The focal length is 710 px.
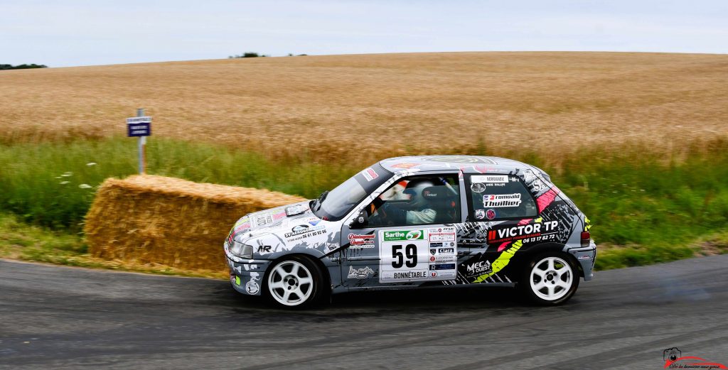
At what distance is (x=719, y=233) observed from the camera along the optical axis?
10.9 meters

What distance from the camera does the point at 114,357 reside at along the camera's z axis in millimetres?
5695

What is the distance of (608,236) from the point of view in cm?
1059

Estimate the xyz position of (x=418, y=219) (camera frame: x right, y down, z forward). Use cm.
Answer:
(56, 35, 725)

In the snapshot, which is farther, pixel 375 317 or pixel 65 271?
pixel 65 271

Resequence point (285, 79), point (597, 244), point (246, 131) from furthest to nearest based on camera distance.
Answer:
point (285, 79) > point (246, 131) > point (597, 244)

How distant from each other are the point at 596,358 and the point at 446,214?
2.11 m

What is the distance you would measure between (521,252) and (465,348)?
1.66 m

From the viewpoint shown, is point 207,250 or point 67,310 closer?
point 67,310

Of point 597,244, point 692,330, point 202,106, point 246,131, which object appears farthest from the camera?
point 202,106

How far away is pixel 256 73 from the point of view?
44.2m

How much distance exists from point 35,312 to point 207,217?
2.55 meters

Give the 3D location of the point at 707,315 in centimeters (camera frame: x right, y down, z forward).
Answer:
(342, 131, 708)

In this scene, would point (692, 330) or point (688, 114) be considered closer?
point (692, 330)

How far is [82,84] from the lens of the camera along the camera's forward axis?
35.8 meters

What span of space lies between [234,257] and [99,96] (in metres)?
25.2

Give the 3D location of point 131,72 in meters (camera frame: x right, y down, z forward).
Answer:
(-14.74, -7.15, 44.88)

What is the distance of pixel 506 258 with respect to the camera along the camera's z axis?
736 cm

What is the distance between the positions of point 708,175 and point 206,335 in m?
11.2

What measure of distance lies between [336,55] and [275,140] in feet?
148

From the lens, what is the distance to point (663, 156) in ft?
53.0

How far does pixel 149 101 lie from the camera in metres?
29.1

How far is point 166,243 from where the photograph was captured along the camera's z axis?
913 centimetres
